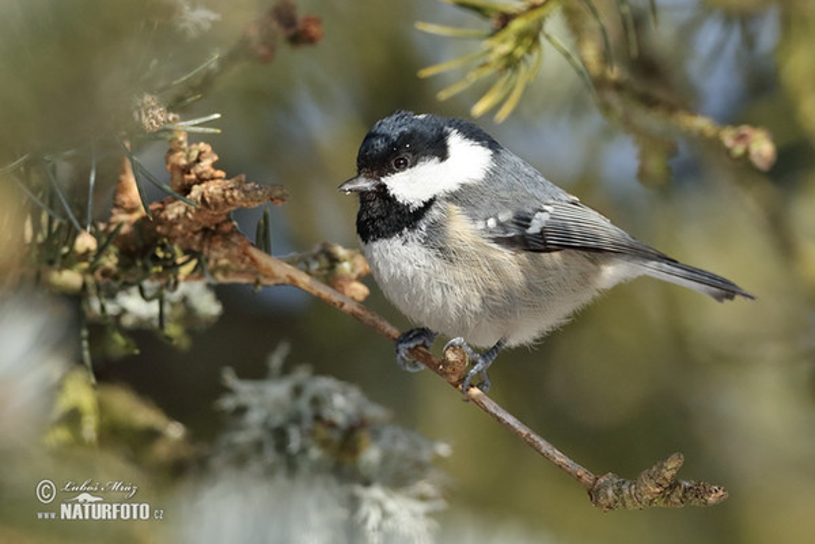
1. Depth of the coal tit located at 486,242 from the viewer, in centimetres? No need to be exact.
29 centimetres
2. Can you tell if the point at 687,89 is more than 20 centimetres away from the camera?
Yes
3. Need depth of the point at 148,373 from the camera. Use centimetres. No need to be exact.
31 centimetres
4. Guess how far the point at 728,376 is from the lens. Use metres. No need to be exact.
0.32 metres
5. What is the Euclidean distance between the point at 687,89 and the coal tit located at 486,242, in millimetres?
84 millimetres
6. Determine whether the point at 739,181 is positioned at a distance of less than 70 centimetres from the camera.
Yes
